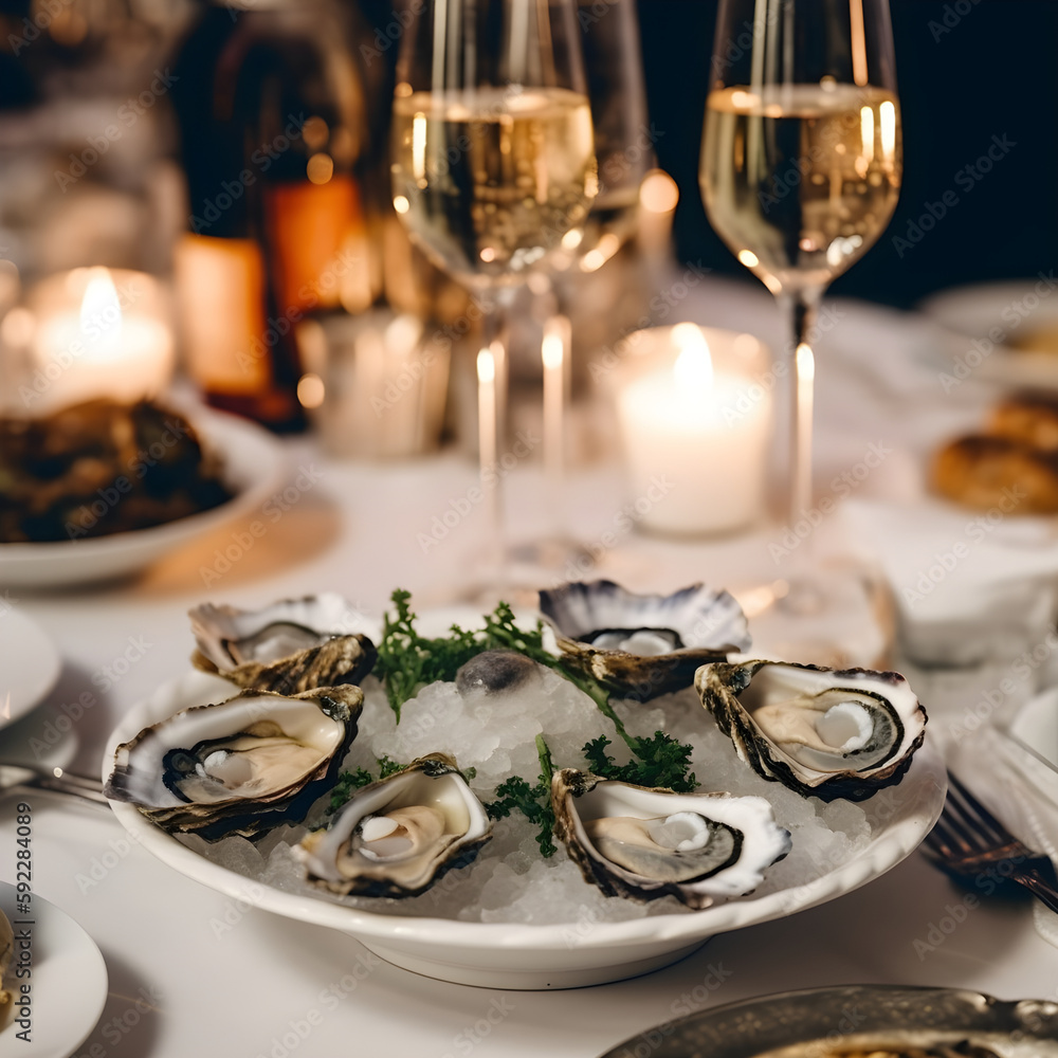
Question: In person, which is bigger, the white plate of oysters at (x=491, y=790) or the oyster on half shell at (x=237, y=761)?
Answer: white plate of oysters

Question: How far away does the white plate of oysters at (x=491, y=790) sit from the point where this was shot, in cm? Roughly is fine.
Answer: 64

Question: I want to know how far the oyster on half shell at (x=237, y=761) is from the camera. Give it in cm. Roughly is fine.
Answer: 63

Question: What's the spatial distance between the white ceramic plate at (x=535, y=945) and the oyster on half shell at (x=237, y=761), in cm? Roughly is fine.
Answer: 12

